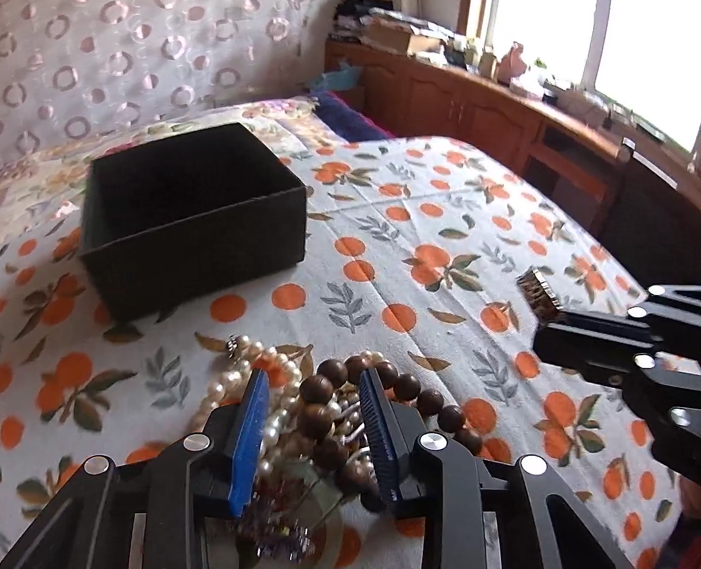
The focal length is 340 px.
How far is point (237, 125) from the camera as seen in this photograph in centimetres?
24.0

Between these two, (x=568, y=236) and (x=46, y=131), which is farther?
(x=46, y=131)

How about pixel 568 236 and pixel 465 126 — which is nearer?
pixel 568 236

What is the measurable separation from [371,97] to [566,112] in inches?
41.82

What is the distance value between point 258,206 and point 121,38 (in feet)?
6.381

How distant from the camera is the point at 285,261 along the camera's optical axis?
8.11 inches

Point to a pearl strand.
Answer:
(228, 387)

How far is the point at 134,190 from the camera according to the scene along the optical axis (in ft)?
0.725

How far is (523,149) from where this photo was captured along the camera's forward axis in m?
1.132

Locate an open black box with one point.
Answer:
[189, 216]

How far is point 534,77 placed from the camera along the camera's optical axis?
3.822ft

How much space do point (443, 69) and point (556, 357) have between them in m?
1.570

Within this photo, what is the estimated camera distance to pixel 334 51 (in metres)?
1.785

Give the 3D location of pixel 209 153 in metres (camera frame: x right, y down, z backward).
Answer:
(-0.110, -0.106, -0.241)

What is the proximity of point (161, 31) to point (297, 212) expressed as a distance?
1.948 meters

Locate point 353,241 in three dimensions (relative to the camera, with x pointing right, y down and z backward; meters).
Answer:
(0.002, -0.031, -0.241)

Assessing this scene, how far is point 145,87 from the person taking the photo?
140.7 centimetres

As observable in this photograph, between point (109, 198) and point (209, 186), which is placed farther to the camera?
point (209, 186)

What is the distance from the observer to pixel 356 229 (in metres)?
0.251
